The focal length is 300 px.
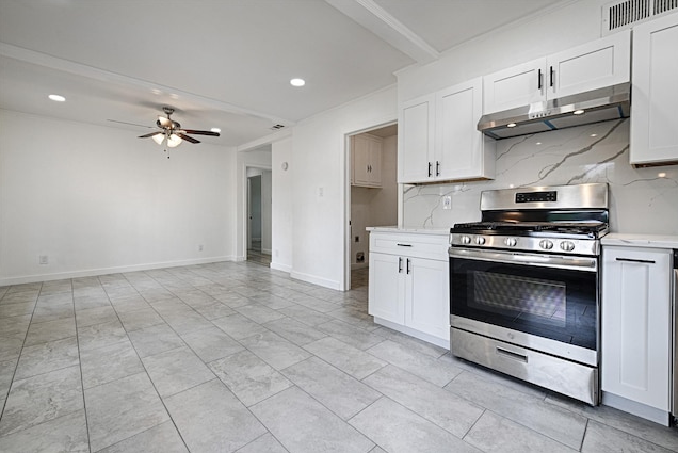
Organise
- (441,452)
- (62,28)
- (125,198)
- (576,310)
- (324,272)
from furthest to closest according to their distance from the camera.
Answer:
(125,198), (324,272), (62,28), (576,310), (441,452)

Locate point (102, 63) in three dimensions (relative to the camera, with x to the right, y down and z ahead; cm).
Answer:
(-236, -163, 304)

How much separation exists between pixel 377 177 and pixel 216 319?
3856 millimetres

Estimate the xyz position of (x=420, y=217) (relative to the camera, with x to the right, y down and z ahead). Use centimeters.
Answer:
(84, -9, 311)

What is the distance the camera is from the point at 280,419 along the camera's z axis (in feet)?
5.28

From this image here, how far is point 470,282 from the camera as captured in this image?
7.06ft

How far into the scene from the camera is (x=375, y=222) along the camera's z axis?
20.2ft

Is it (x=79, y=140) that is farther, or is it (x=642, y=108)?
(x=79, y=140)

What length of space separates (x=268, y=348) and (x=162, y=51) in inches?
112

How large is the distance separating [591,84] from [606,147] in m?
0.45

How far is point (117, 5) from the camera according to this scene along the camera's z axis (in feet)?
7.21

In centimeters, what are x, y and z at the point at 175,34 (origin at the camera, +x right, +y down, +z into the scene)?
(-137, -161, 255)

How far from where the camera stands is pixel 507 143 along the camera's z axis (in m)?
2.50

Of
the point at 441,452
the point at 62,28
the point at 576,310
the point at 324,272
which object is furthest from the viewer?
the point at 324,272

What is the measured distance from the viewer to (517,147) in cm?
245

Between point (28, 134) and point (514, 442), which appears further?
point (28, 134)

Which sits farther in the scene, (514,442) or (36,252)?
(36,252)

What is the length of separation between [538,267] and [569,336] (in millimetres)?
409

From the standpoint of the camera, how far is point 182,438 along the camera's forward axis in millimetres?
1476

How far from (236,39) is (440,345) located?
10.2ft

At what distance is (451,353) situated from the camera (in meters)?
2.27

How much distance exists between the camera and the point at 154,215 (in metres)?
5.88

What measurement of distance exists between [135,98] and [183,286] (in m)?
2.64
